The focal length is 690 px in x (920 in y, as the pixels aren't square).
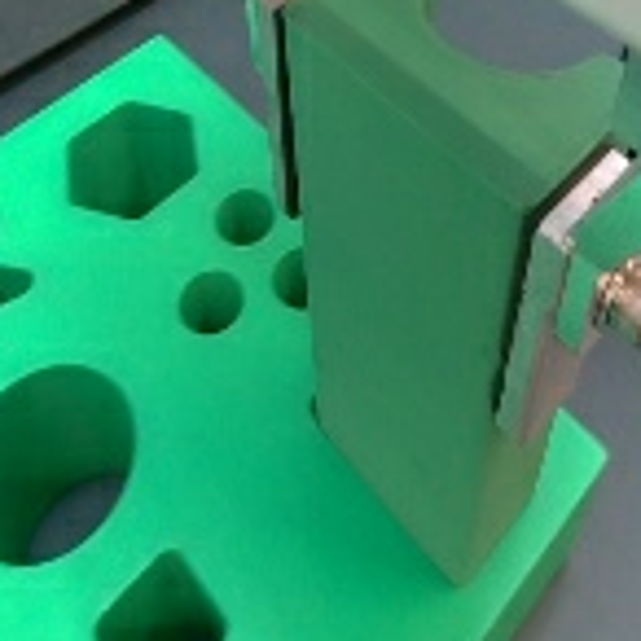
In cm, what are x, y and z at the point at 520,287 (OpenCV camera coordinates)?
(3.4, -0.4, 11.5)

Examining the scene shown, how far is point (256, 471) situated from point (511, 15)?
0.287 metres

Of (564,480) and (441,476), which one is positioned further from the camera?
(564,480)

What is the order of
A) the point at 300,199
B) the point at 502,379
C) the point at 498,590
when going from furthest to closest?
the point at 498,590 > the point at 300,199 > the point at 502,379

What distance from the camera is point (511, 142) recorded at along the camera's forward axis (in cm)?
11.3

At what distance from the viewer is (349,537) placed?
0.190m

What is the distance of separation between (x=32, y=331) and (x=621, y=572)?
0.210 meters

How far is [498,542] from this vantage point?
183mm

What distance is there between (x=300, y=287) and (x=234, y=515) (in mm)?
83

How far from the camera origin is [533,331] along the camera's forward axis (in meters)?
0.115

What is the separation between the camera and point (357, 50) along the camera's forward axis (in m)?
0.127

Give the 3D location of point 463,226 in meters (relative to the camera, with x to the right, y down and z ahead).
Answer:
(0.024, -0.012, 0.117)

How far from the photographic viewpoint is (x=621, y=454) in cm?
25.5

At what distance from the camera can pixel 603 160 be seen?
0.370 feet

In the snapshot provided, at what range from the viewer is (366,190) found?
0.445 ft

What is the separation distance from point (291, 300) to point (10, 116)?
201 mm

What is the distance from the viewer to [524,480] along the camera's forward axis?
17.3 cm

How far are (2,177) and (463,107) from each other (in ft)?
0.693

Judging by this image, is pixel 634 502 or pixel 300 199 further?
pixel 634 502

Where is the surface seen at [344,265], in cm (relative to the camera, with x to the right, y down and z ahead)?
(0.6, -0.9, 15.3)

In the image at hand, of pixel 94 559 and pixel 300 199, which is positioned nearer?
pixel 300 199

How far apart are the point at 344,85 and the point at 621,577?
0.174m

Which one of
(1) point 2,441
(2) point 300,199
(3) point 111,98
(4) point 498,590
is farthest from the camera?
(3) point 111,98
